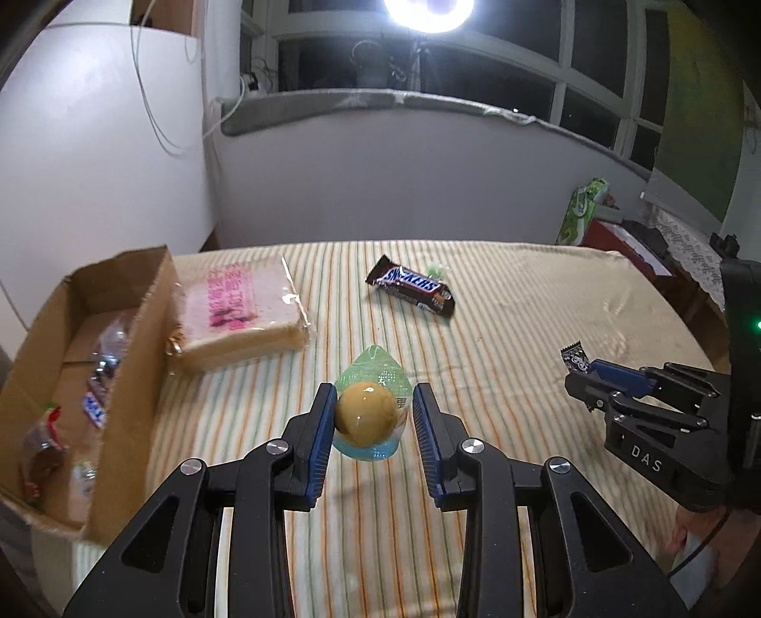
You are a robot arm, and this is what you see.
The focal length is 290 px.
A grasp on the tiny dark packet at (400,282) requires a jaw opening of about 2.9 cm.
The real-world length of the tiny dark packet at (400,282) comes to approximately 8.5 cm.
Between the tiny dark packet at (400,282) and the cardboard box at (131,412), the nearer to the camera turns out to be the cardboard box.
